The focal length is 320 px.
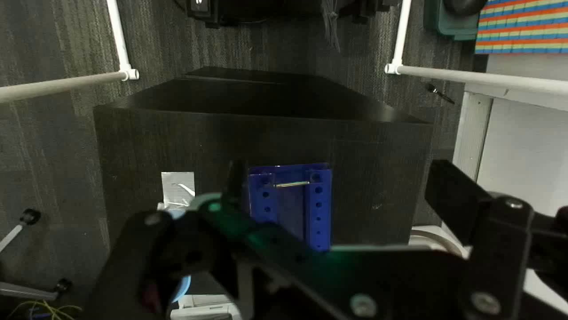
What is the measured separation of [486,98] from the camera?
1.434 meters

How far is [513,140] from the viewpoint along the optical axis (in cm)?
131.2

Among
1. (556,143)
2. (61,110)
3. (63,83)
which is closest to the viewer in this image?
(63,83)

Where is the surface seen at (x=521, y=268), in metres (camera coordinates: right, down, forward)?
(0.057, 0.027, 0.078)

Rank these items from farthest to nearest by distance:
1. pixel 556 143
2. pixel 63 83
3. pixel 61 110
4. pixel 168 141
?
pixel 61 110 > pixel 556 143 > pixel 63 83 > pixel 168 141

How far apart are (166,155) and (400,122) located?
0.354 m

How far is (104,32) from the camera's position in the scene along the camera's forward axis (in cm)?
124.3

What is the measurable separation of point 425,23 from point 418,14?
50 millimetres

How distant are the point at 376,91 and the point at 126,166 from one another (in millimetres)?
1152

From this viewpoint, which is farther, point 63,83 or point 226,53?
point 226,53

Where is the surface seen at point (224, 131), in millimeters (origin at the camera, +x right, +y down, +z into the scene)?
(-91, -36, 470)

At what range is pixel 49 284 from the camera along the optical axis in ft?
5.209

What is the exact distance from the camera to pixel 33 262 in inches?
60.66

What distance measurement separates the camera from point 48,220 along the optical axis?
148.0 cm

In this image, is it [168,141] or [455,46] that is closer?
[168,141]

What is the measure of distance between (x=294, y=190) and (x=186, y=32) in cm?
102.5

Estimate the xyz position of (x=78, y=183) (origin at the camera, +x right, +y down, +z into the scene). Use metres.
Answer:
(-0.925, 0.119, 1.437)

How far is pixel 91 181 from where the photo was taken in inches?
56.62

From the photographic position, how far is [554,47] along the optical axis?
3.124 feet

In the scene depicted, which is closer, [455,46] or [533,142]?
[533,142]

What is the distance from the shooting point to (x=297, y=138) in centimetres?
48.3

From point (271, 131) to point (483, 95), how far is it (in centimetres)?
132.2

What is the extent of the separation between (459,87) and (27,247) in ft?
6.890
